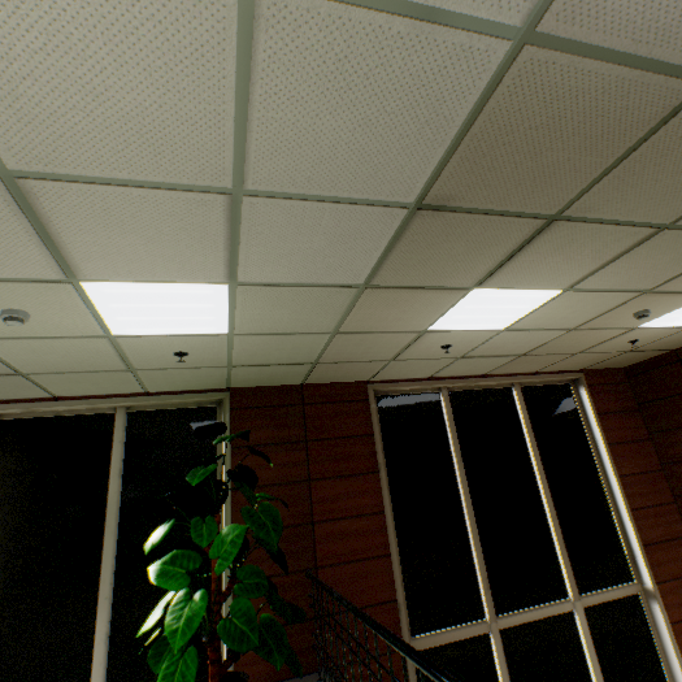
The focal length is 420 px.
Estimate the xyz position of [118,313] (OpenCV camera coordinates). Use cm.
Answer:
(-172, -22, 325)

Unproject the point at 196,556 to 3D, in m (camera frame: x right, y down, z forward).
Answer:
(-1.29, 1.92, 3.88)

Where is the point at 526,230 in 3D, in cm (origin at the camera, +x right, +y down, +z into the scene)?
(126, -76, 276)

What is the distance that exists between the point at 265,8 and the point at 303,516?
526 centimetres

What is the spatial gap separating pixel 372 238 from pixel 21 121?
1796 millimetres

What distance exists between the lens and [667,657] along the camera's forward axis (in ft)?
19.9

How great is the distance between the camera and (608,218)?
2.74m

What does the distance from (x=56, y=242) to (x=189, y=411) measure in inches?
145

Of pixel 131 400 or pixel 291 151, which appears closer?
pixel 291 151

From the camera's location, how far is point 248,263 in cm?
276

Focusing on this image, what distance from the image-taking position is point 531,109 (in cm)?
180

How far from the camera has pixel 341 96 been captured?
64.6 inches

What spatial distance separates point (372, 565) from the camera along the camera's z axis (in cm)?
541

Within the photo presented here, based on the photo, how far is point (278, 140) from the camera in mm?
1822

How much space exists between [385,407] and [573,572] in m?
3.62

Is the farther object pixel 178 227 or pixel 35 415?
pixel 35 415

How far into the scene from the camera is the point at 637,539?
643 cm

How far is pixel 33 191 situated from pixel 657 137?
3104 millimetres

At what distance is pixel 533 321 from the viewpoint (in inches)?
180

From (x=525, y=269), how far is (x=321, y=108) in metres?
2.31

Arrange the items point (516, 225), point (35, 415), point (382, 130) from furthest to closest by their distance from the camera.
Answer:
point (35, 415) → point (516, 225) → point (382, 130)

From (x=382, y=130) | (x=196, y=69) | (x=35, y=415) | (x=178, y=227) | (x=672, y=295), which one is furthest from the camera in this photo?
(x=35, y=415)

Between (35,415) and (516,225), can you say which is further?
(35,415)
